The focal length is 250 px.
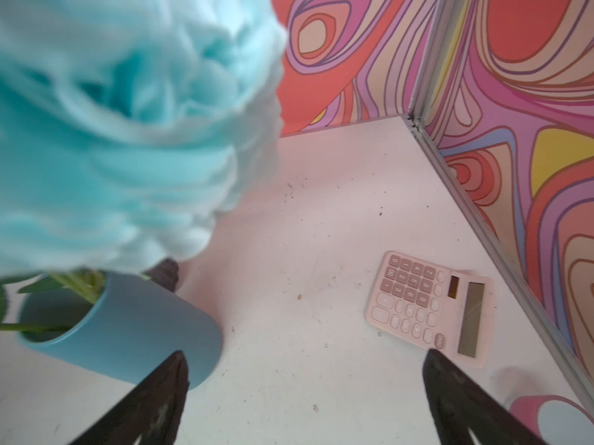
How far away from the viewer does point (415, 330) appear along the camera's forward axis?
330mm

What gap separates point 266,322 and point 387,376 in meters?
0.18

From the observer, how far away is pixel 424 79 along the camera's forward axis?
58.0cm

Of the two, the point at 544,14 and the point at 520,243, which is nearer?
the point at 544,14

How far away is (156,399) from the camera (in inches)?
2.89

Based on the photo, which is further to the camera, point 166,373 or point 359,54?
point 359,54

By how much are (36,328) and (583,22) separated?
23.74 inches

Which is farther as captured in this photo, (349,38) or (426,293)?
(349,38)

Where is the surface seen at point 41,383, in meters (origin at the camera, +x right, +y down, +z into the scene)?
(-0.367, 0.217, 0.369)

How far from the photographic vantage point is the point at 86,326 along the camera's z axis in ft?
0.63

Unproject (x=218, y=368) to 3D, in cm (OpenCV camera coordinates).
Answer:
(-10.9, 19.1, 35.4)

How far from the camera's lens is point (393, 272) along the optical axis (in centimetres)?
38.5

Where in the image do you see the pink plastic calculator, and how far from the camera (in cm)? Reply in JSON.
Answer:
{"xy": [434, 307], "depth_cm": 34.0}

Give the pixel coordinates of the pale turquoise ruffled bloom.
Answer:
(94, 134)

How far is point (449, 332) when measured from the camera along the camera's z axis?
1.046 ft

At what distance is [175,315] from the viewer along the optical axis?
0.28 m

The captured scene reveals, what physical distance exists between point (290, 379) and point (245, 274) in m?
0.17

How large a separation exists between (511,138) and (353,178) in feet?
0.86

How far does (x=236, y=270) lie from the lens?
43.4cm
